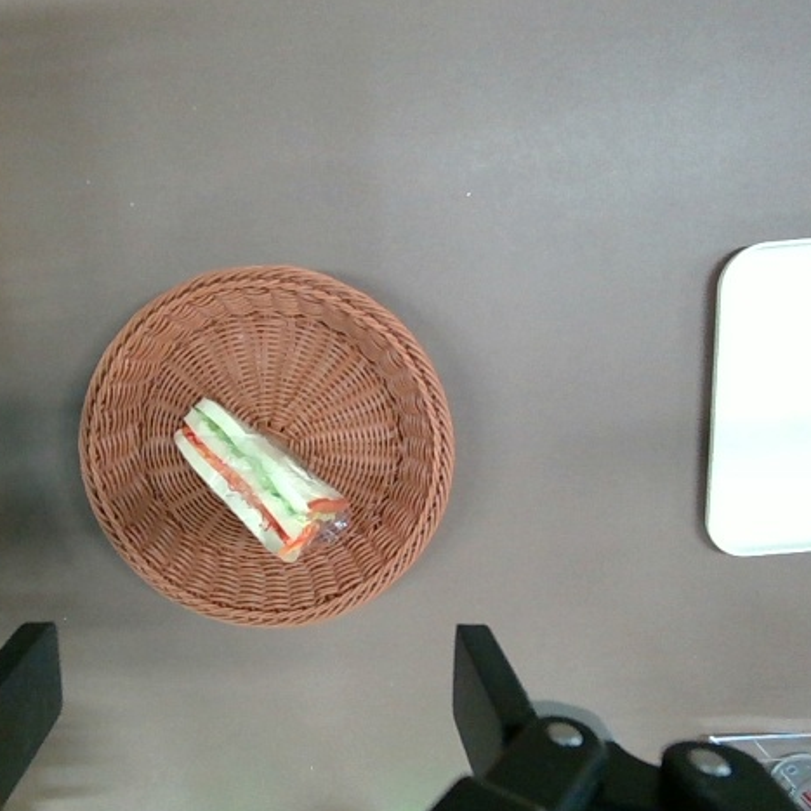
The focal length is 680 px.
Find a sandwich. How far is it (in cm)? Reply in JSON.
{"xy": [263, 478], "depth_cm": 49.0}
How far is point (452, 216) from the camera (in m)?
0.53
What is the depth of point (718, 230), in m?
0.53
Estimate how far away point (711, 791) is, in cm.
9.0
